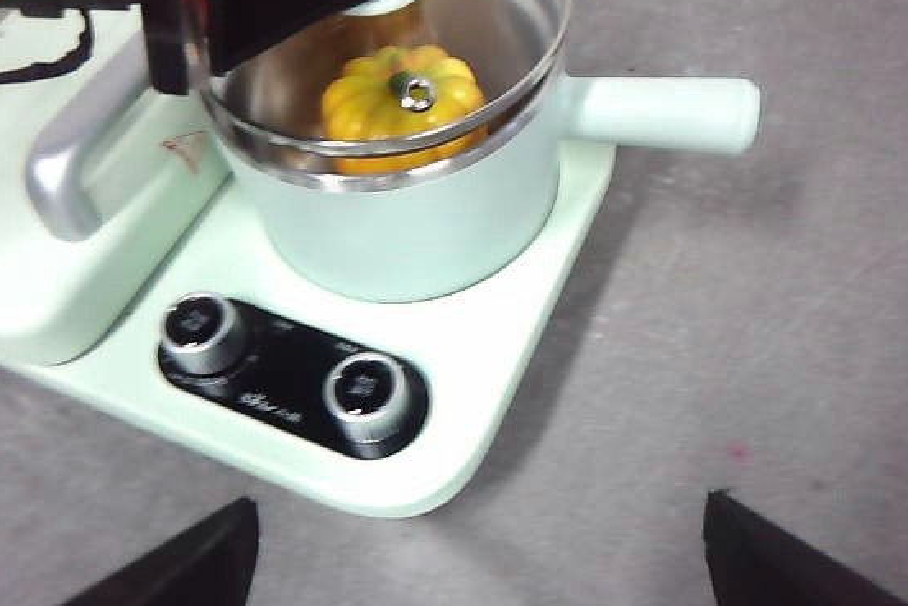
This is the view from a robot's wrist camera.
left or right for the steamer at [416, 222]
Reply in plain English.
Left, that's it.
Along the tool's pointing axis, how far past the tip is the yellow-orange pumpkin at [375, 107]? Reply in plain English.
About 0.255 meters.
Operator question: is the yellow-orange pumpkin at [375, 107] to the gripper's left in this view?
yep
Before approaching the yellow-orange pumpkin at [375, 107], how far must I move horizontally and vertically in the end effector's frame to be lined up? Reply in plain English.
The gripper should go 0.048 meters left and 0.049 meters up.
